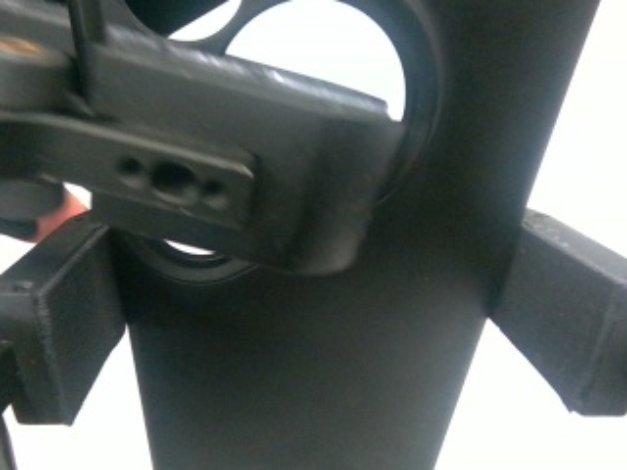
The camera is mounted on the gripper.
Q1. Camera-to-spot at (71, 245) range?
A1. 7.1 centimetres

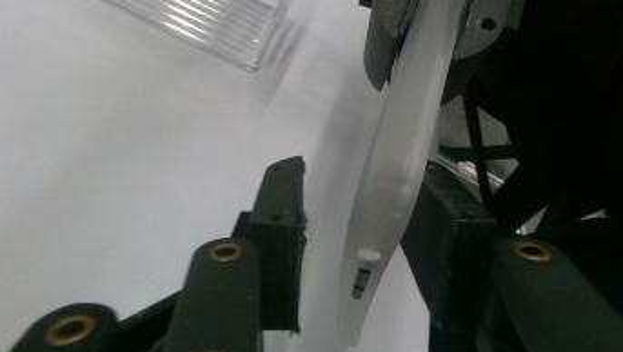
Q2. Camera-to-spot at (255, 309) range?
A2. 6.2 centimetres

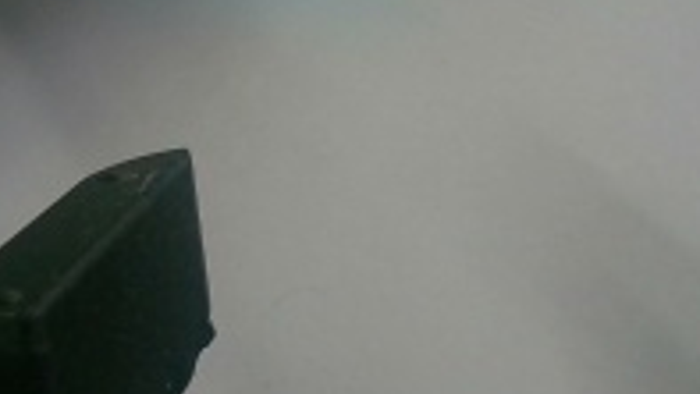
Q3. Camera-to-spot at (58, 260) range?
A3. 7.5 centimetres

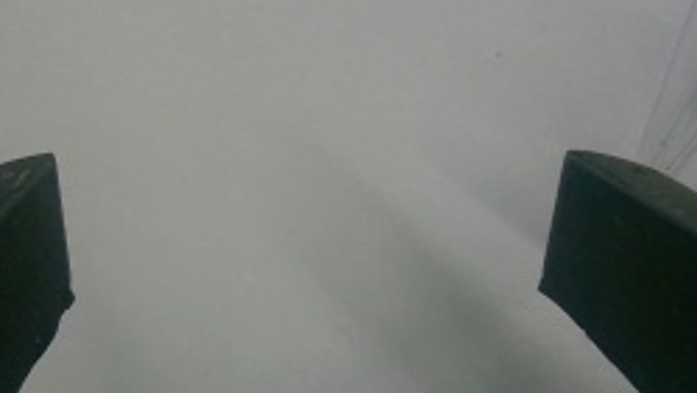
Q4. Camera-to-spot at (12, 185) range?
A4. 8.0 centimetres

